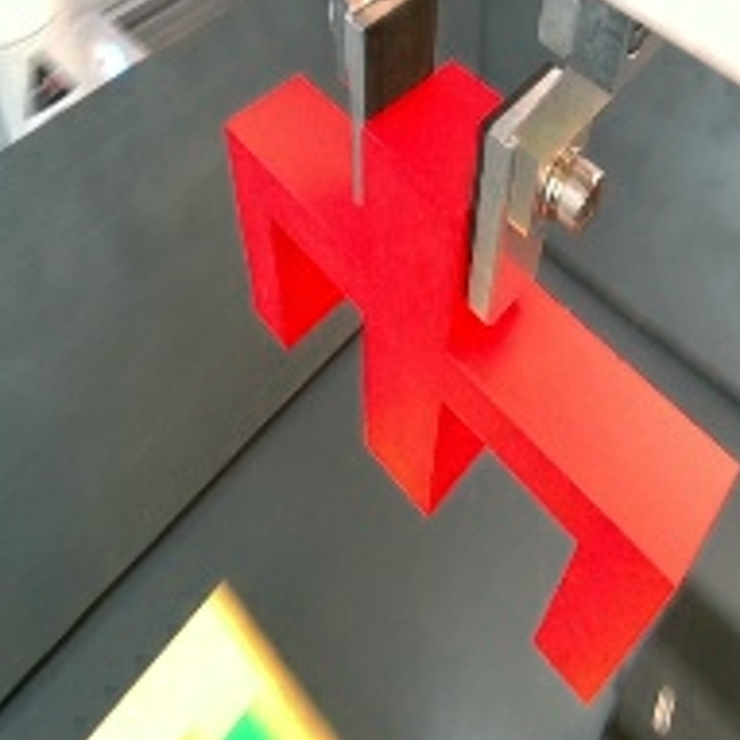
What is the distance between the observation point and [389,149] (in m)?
0.139

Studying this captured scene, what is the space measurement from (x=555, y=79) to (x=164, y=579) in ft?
1.236

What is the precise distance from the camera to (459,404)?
16.1cm

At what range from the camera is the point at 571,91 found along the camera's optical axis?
0.117 metres

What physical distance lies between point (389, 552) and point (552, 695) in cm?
12.3

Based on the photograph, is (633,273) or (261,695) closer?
(261,695)

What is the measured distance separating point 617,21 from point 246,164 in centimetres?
13.2

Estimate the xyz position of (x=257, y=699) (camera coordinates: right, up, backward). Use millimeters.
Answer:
(-59, -130, -325)

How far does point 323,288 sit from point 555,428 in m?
0.124

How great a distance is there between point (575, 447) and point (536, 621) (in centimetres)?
27.8

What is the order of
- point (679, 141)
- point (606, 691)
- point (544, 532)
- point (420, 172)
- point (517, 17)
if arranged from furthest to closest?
point (517, 17), point (679, 141), point (544, 532), point (606, 691), point (420, 172)

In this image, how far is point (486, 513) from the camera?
1.402 ft

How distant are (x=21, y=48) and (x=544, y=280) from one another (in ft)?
1.447

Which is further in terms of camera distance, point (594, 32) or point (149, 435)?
point (149, 435)

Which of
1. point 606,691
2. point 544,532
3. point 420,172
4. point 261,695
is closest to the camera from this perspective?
point 420,172

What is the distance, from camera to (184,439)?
43.4cm

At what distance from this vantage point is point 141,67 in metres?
0.412

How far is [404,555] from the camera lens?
41.6 centimetres

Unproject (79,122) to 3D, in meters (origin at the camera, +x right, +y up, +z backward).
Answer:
(-0.187, 0.120, -0.396)

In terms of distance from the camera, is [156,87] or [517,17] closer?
[156,87]

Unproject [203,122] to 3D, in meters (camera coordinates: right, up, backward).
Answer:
(-0.119, 0.134, -0.439)

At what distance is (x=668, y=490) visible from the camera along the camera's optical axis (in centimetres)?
13.5

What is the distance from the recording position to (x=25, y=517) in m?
0.386
